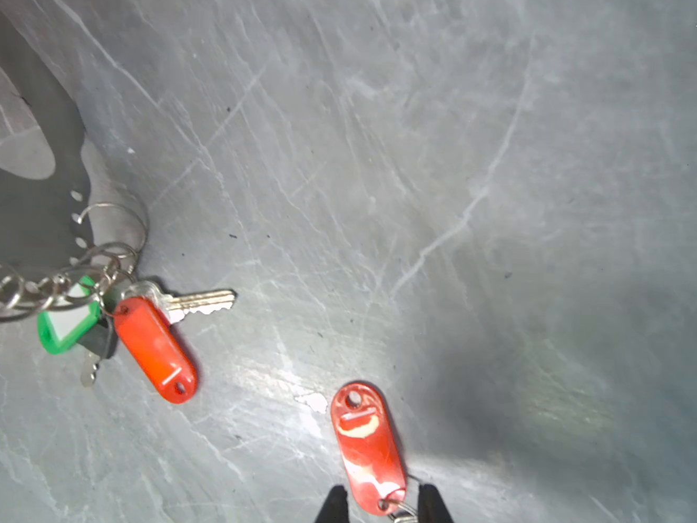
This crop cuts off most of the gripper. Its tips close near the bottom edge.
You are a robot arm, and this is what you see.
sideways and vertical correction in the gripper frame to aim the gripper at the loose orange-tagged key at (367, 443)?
left by 4 millimetres and down by 21 millimetres
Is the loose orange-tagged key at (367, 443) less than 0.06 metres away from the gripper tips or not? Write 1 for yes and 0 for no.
1
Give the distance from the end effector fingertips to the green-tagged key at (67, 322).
approx 159 millimetres
